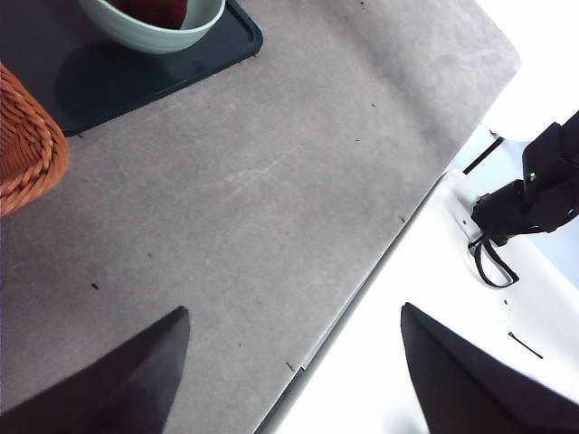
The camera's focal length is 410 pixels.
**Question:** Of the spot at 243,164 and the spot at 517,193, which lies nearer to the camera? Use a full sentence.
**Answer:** Comparing the spot at 243,164 with the spot at 517,193, the nearer to the camera is the spot at 243,164.

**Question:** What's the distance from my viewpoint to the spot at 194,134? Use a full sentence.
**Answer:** Measured from the camera, the spot at 194,134 is 14.9 in away.

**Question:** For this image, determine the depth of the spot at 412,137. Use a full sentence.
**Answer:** The spot at 412,137 sits 21.5 in from the camera.

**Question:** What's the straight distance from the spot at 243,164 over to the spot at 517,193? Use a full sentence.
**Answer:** The distance of the spot at 243,164 from the spot at 517,193 is about 12.4 in.

